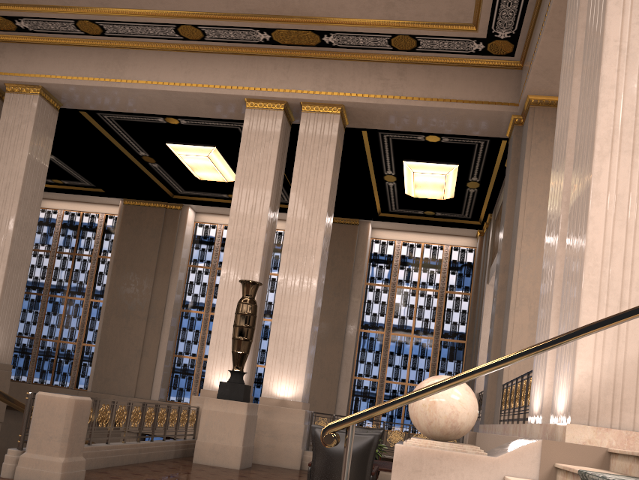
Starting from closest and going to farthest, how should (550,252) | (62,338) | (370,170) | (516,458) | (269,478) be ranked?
1. (516,458)
2. (550,252)
3. (269,478)
4. (370,170)
5. (62,338)

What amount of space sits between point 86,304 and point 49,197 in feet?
11.8

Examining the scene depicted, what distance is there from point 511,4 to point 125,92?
23.0 ft

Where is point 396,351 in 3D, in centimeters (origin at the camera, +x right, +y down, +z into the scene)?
(213, 308, 1807)

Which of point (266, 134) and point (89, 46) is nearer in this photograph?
point (266, 134)

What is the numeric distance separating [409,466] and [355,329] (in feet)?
44.8

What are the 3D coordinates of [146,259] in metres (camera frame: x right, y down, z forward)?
(-4.96, 0.58, 19.20)

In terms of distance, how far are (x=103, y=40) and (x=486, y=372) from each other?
11391mm

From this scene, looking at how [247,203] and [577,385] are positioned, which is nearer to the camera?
[577,385]

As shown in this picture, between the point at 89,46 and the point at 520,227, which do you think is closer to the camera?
the point at 520,227

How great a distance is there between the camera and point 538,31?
9.82 metres

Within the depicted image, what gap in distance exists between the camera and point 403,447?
4.26 m

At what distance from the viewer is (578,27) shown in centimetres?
604

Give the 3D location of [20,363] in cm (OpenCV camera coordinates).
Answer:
(-894, 369, 1962)

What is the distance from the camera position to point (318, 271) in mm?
11393

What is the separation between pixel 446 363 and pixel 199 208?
8.38 metres

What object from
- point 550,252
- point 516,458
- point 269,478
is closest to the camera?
point 516,458

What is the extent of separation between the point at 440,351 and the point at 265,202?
27.0ft

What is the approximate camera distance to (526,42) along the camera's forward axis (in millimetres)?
11052

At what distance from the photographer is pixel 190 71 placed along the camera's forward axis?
1260cm

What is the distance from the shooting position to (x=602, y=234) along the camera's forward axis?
4475 mm

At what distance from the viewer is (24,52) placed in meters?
13.2

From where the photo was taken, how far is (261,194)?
11938 mm
